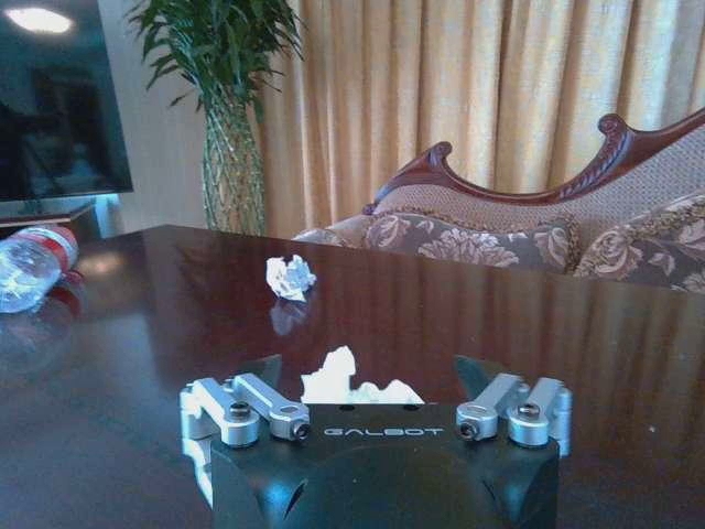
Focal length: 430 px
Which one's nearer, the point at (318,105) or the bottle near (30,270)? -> the bottle near (30,270)
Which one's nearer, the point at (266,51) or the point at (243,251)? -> the point at (243,251)
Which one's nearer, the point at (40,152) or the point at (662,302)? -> the point at (662,302)
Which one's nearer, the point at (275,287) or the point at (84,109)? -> the point at (275,287)
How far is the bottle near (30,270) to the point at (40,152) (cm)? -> 206 centimetres
